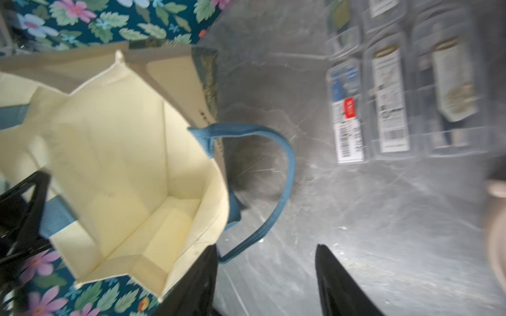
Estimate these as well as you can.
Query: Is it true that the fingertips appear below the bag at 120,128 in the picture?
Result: Yes.
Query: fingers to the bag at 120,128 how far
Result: 291 mm.
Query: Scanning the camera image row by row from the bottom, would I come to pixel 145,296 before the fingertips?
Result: Yes.
